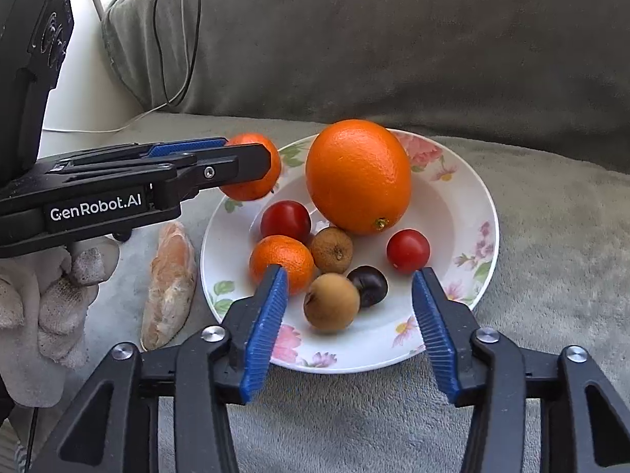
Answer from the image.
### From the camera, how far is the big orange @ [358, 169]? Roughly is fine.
~7 inches

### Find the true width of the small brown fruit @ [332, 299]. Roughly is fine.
~1 inch

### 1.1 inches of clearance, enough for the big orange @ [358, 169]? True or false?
False

